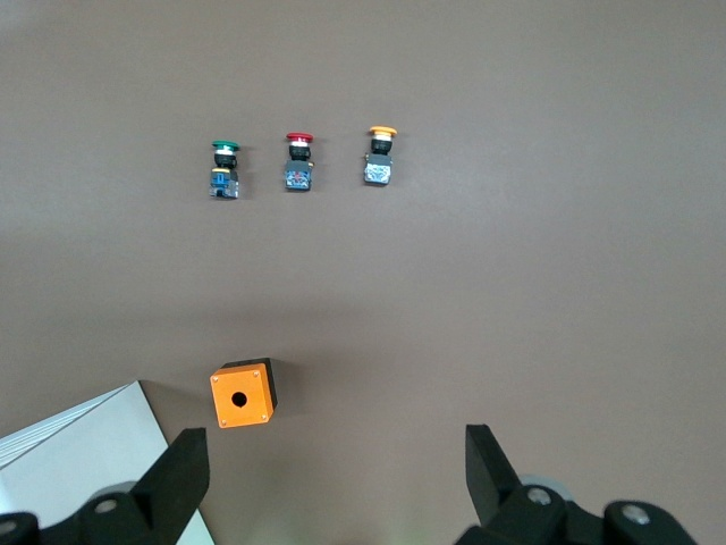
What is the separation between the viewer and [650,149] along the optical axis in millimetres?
633

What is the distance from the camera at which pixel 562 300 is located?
0.658 m

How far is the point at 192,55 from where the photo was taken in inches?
24.93

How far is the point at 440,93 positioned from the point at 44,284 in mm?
665

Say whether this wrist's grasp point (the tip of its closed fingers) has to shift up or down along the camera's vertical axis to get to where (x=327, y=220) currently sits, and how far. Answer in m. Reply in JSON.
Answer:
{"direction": "up", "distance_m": 0.139}

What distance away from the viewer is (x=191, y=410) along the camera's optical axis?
685mm

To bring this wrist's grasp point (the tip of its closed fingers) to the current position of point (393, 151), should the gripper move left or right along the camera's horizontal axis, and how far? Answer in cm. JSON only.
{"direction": "right", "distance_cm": 5.1}

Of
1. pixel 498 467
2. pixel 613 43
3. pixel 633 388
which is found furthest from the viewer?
pixel 633 388

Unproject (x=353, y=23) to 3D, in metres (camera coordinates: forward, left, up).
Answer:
(0.625, 0.018, 0.360)

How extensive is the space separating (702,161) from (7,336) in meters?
1.083

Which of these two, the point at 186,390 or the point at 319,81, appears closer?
the point at 319,81

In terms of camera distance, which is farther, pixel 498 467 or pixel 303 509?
pixel 303 509

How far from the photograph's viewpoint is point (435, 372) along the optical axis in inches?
26.49

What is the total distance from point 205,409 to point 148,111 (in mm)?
458

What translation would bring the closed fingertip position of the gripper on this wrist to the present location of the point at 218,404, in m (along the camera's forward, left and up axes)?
(0.456, 0.198, -0.125)

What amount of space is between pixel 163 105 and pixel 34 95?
193 mm

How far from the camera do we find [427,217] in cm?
65.1

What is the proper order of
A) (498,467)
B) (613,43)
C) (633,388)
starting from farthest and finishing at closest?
(633,388) > (613,43) > (498,467)

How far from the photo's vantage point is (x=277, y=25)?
62.7 cm

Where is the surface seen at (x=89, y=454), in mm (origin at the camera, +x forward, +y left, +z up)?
(523, 333, -217)

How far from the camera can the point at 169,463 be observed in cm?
12.6

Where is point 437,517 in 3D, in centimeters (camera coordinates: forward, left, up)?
(69.6, -11.4, -38.8)

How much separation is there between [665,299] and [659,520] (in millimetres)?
682

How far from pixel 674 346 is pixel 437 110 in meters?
0.505

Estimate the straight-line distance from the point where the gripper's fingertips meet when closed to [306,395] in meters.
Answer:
0.538

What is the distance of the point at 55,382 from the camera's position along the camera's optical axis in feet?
2.245
